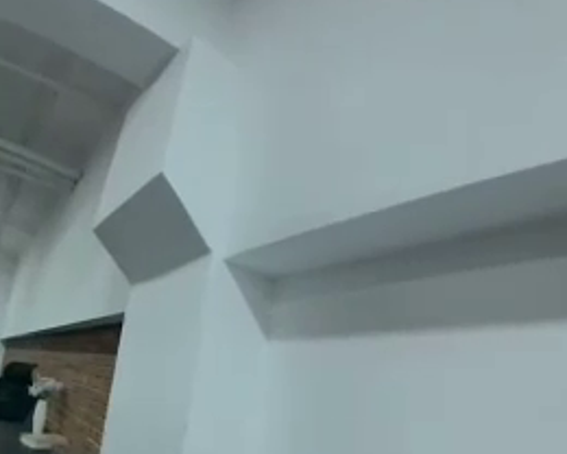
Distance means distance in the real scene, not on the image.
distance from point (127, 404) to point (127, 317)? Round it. 28 cm
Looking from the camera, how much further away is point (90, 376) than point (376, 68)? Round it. 69 cm
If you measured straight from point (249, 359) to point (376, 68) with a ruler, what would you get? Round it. 64 cm
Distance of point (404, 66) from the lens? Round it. 60 cm
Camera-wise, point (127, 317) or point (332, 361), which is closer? point (332, 361)
